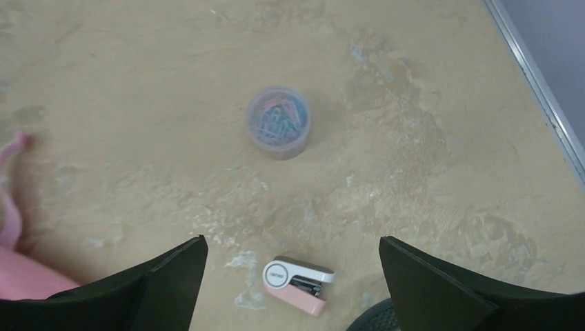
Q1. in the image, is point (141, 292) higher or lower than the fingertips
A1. lower

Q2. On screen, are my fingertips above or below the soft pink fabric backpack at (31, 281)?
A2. above

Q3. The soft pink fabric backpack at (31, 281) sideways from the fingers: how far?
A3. left: 22 cm

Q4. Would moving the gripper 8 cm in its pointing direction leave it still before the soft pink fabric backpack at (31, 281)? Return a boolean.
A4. false

